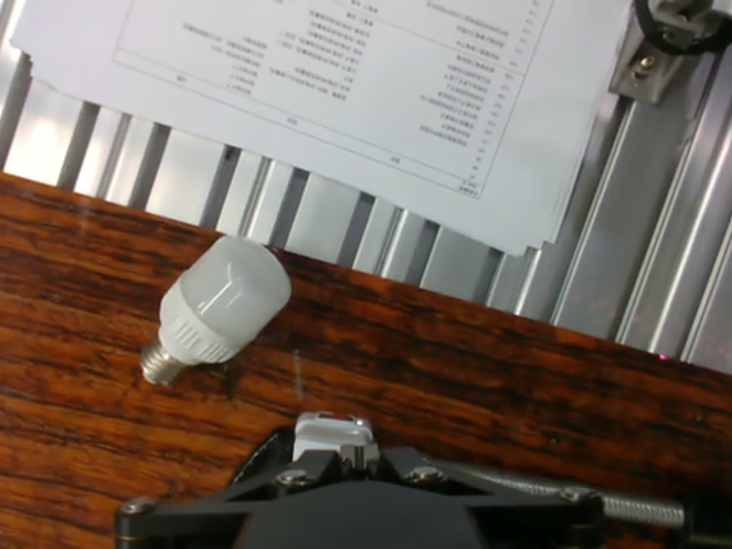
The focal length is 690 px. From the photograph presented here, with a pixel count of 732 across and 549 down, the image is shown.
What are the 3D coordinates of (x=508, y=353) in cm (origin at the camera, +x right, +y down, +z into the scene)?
(8.1, 4.4, 38.9)

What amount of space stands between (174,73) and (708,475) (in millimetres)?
375

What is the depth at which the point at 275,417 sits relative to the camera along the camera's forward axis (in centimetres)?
38.9

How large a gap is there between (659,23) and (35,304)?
360 millimetres

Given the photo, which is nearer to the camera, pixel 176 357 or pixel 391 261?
pixel 176 357

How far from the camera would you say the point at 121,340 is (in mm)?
384

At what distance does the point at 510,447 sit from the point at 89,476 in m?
0.237

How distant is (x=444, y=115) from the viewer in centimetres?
38.0

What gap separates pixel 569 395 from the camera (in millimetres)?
392

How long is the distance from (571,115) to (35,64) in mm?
293

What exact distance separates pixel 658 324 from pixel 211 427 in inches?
10.21

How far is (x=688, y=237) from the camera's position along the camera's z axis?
15.32 inches

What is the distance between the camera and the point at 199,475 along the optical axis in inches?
15.35

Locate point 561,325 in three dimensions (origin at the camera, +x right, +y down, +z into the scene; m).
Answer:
(0.111, 0.029, 0.391)

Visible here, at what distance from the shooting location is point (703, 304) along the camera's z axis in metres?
0.392

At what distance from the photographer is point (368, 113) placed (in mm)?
379

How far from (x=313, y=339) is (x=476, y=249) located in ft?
0.344

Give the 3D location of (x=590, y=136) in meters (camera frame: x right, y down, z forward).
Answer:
(0.126, -0.077, 0.384)

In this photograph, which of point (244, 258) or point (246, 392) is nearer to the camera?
point (244, 258)

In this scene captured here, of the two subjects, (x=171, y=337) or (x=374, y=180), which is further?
(x=374, y=180)

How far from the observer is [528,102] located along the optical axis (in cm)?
38.1
